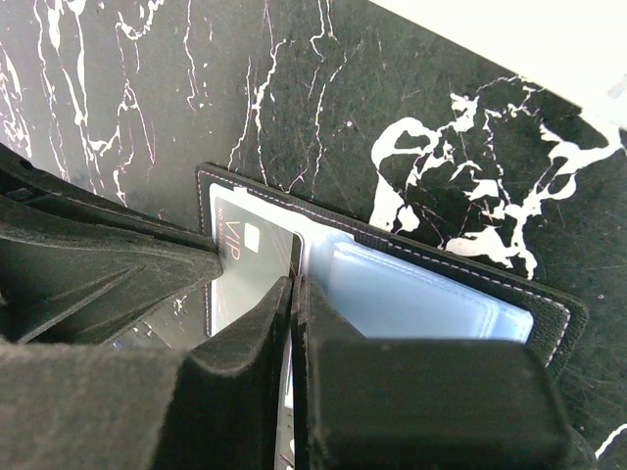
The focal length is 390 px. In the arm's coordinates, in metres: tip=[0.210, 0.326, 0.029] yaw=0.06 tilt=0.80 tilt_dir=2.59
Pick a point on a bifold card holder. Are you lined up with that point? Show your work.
Bifold card holder: pixel (395, 286)
Where the gripper would land if lowered straight down: (307, 273)
Gap right in the image ≈ 0.038 m
Gap up in the image ≈ 0.010 m (measured in the arm's xy plane; from this camera angle, the point appears below the landing spot)
Image right, in the arm's axes = (cos(yaw), sin(yaw)) = (cos(0.06), sin(0.06)) = (0.998, 0.060)
Image up, in the arm's axes = (-sin(yaw), cos(yaw)) = (-0.060, 0.998)
Move = gap right × image right + gap up × image up = 0.038 × (0.998, 0.060) + 0.010 × (-0.060, 0.998) = (0.037, 0.012) m
Target = tip + move = (0.210, 0.326) + (0.037, 0.012) = (0.247, 0.338) m
Distance to move = √(0.037² + 0.012²) = 0.039 m
Lined up (within 0.02 m)? 0.039 ≥ 0.02, so no
